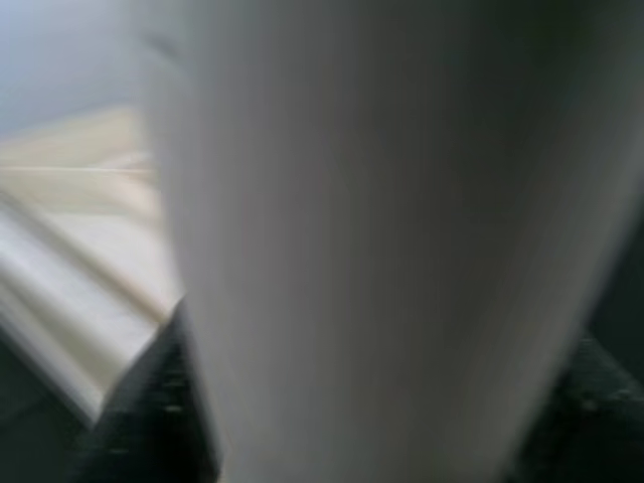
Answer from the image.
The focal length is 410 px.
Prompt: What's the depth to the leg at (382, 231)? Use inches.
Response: The leg at (382, 231) sits about 1.9 inches away.

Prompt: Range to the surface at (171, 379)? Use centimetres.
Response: Around 6.3 centimetres.

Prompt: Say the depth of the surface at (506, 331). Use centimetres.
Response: Somewhere near 5.3 centimetres.

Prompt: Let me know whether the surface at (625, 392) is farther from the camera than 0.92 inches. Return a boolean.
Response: True

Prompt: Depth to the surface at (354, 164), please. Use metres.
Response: Roughly 0.045 metres from the viewpoint.

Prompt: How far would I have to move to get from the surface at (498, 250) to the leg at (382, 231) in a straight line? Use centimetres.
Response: Somewhere around 1.4 centimetres.

